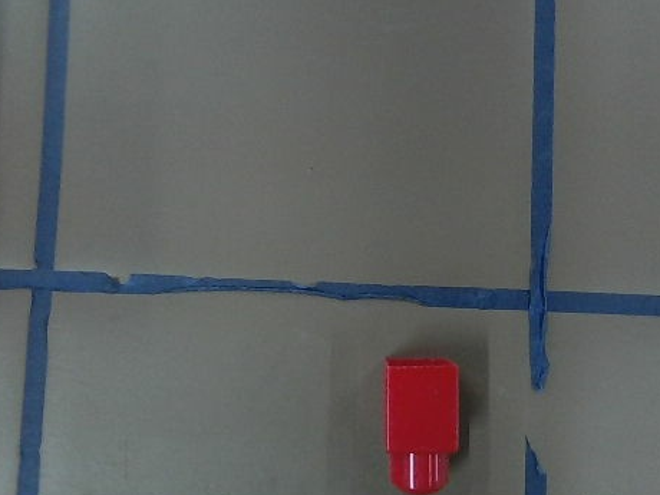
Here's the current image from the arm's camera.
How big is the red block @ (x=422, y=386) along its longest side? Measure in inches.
About 2.3 in.
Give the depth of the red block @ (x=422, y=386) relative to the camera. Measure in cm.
About 28.4 cm.
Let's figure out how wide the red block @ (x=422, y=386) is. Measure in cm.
About 3.0 cm.
